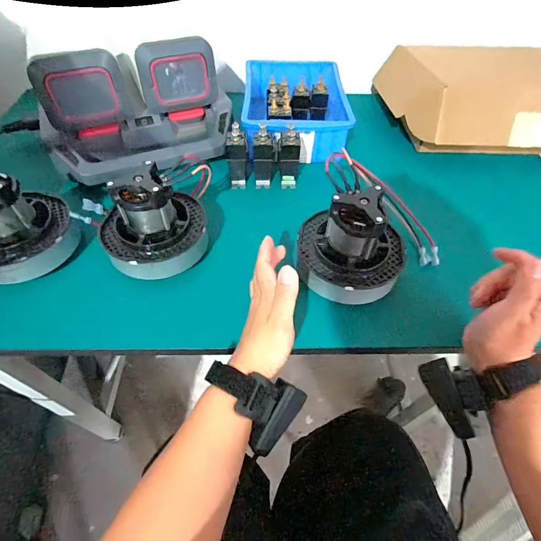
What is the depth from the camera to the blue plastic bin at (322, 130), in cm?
60.0
